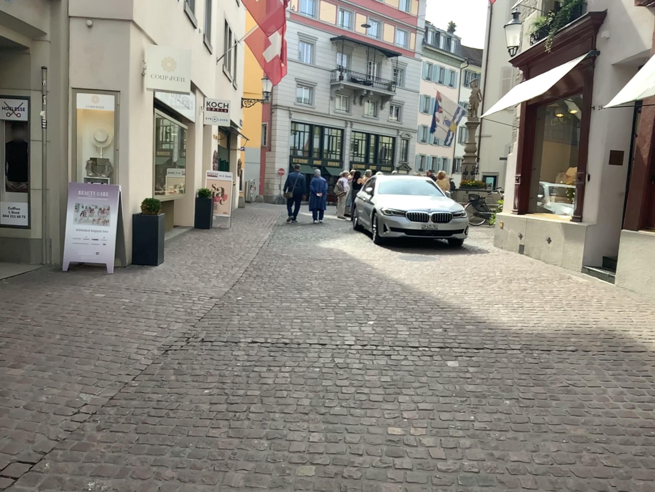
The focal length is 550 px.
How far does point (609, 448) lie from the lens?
2.75 metres

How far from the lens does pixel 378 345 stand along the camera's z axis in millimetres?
4340

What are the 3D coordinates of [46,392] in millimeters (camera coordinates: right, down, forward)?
(-1695, 894, 3369)

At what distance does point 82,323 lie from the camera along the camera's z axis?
15.7 feet

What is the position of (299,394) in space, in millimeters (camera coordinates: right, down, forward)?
(-141, 915, 3389)

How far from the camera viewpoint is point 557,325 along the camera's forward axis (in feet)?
16.4

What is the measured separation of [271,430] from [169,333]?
6.57 ft

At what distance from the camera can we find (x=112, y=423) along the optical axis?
119 inches

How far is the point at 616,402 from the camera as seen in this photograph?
10.8 feet

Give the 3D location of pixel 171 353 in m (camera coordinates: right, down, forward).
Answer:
(-1.14, 0.81, 4.14)

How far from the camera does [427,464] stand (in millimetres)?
2600

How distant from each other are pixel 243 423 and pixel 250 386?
503 mm

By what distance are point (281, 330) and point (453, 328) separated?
151 cm

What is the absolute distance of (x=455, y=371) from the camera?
3779 mm

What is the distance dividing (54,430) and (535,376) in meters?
2.95

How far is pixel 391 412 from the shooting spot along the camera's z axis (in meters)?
3.14

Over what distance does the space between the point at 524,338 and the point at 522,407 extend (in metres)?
1.47
